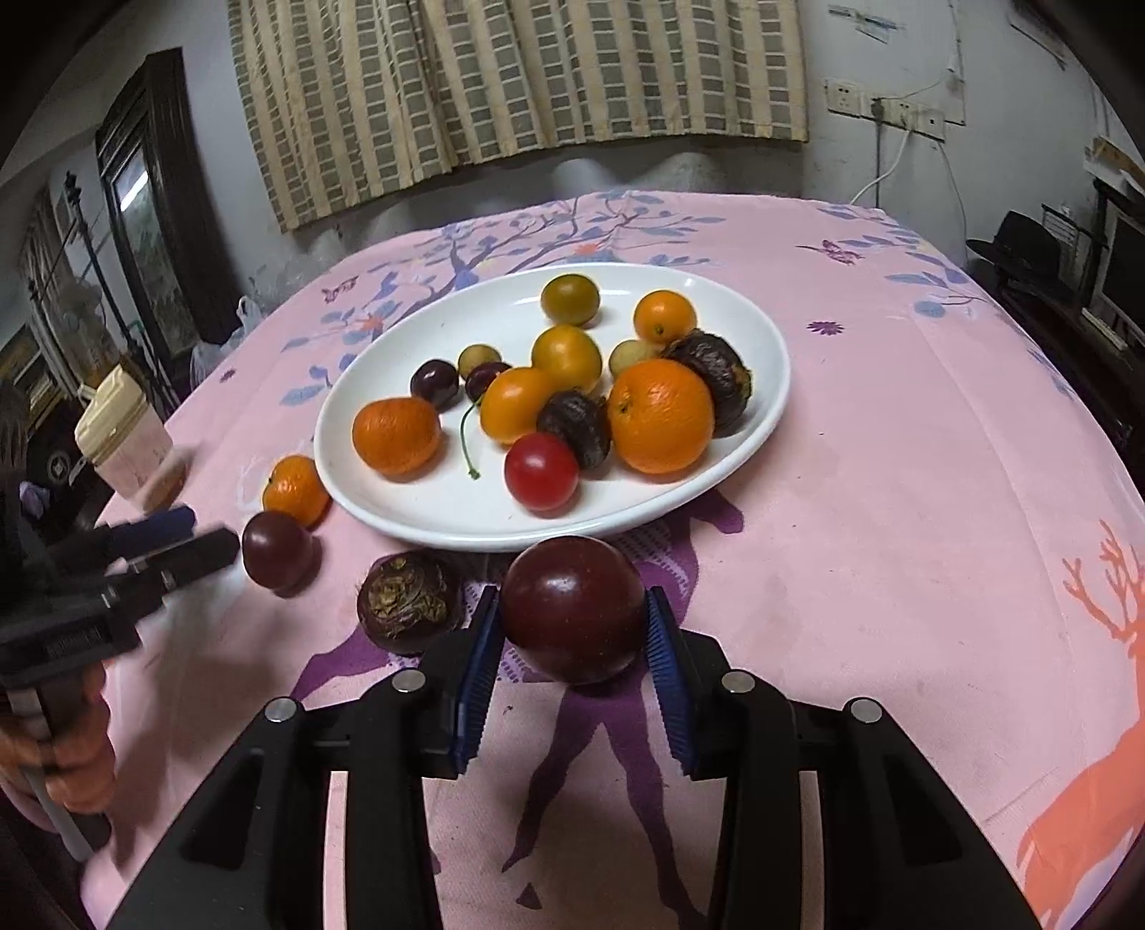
Input: Is the red cherry tomato seen at (x=542, y=476) narrow enough for the fingers, given they open to 0.6 in? (Y/N)
Output: N.
Input: Taking the white plate seen at (x=443, y=508) as the reference, is the dark round fruit seen at (x=570, y=592) closer or farther from the camera's point of view?
Output: Closer.
Input: Is the dark round fruit seen at (x=570, y=592) too wide to be grasped by fingers that can open only to 2 in? (Y/N)
Output: N.
Input: Would a robot that picked up the dark round fruit seen at (x=570, y=592) and carried it to the red cherry tomato seen at (x=542, y=476) need to move it farther from the camera or closer to the camera?
Output: Farther.
